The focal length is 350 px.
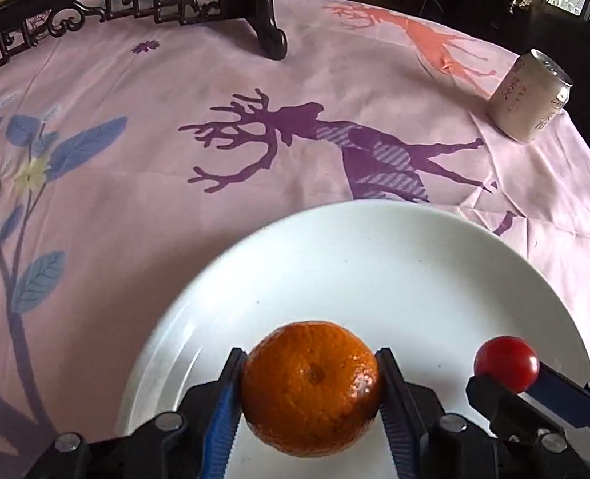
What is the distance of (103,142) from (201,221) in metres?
0.100

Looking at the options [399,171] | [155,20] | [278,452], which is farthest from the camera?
[155,20]

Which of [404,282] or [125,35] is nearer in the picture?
[404,282]

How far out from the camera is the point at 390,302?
0.577 ft

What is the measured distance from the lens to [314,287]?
16.7cm

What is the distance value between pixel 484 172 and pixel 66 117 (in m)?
0.335

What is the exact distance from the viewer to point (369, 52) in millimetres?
328

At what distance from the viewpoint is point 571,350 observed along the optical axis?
0.514ft

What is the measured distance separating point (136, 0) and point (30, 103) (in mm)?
133

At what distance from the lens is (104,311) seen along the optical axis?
154 millimetres

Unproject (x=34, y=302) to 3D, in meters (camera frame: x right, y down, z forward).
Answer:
(-0.142, 0.031, 0.150)

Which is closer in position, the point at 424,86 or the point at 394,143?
the point at 394,143

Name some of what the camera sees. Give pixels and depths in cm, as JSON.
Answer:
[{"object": "pink cloth", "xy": [138, 160], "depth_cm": 20.2}, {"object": "orange mandarin", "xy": [309, 396], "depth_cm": 9.0}, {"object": "white plate", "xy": [343, 258], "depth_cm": 17.2}]

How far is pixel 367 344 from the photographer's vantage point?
165 millimetres

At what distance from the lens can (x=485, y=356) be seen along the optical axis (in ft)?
0.482

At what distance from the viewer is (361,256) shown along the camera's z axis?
0.175 meters

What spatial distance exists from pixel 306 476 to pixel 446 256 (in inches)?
5.34

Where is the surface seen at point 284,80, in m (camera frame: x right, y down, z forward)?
(-0.009, -0.134, 0.274)
